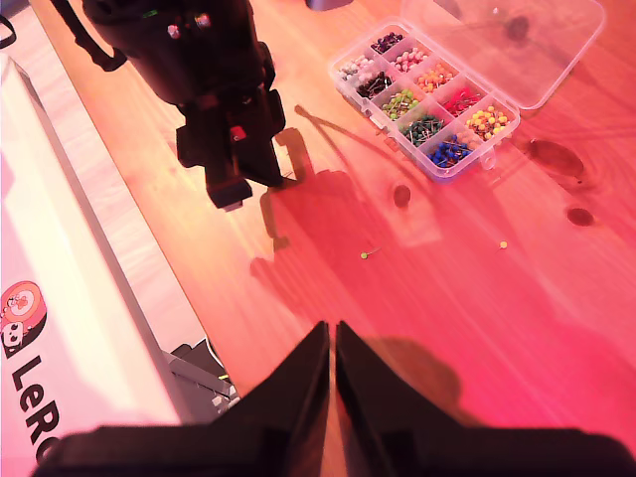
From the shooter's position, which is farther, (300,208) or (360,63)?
(360,63)

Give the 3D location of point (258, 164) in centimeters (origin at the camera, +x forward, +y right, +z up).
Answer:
(27.8, -4.1, 4.7)

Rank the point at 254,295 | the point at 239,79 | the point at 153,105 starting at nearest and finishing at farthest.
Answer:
the point at 239,79
the point at 254,295
the point at 153,105

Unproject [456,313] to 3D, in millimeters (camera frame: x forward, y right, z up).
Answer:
(251, 74, -40)

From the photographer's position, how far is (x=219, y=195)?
18.9 centimetres

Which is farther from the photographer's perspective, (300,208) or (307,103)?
(307,103)

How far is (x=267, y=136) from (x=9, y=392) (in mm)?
219

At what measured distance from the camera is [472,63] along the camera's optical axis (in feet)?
1.03

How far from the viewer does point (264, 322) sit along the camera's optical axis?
27.3cm

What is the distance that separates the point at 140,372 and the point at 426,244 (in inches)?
7.26

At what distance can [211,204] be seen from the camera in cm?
31.6

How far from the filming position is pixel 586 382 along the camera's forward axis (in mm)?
225

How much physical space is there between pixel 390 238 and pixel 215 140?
0.12 metres

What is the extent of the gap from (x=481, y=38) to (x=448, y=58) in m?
0.04

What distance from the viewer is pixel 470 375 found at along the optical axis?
0.778 ft

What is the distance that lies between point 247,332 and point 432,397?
11.3 centimetres

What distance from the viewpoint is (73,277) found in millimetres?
296

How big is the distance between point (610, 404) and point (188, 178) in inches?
11.46

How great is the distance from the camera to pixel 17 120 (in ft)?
1.20

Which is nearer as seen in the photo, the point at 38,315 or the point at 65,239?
the point at 38,315

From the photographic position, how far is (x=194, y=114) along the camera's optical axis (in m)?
0.22

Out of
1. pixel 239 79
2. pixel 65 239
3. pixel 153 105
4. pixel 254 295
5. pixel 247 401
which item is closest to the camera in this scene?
pixel 247 401

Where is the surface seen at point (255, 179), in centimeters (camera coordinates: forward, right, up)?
(29.1, -4.5, 4.0)
